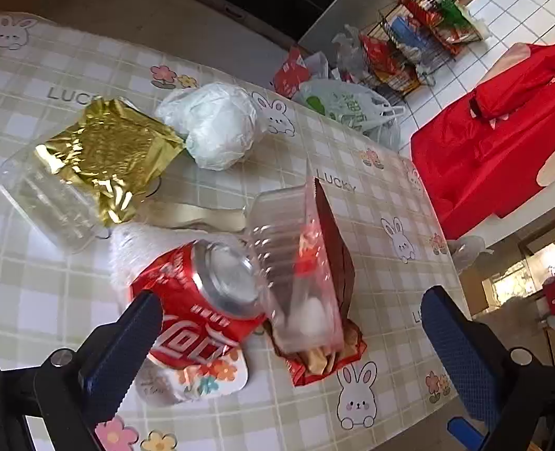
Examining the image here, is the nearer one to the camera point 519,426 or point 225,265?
point 519,426

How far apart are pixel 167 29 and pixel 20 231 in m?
1.431

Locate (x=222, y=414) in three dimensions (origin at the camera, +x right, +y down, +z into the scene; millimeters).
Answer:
(-51, 173, 256)

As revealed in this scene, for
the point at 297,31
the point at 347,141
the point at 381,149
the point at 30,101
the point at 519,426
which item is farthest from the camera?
the point at 297,31

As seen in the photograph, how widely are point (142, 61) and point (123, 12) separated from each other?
45.35 inches

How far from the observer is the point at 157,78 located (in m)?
0.404

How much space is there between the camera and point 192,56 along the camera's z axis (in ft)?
4.199

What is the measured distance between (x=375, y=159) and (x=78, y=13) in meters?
1.307

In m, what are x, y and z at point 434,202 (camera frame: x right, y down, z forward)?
(0.480, -0.062, 0.902)

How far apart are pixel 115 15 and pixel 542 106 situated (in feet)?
5.399

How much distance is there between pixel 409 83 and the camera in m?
1.404

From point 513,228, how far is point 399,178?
0.774 metres

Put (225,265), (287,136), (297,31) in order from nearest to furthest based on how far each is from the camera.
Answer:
(225,265) → (287,136) → (297,31)

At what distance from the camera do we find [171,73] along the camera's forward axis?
1.397ft

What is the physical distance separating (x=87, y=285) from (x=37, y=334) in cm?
6.6

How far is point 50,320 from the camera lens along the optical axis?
20.7 centimetres

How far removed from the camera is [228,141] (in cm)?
32.6

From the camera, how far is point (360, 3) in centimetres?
152.6

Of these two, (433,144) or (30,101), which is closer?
(30,101)

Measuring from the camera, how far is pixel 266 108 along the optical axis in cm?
52.3

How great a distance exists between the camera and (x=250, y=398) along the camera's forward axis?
0.279 meters

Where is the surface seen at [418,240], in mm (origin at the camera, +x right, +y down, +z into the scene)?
(291, 35, 624)

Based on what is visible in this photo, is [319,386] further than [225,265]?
Yes
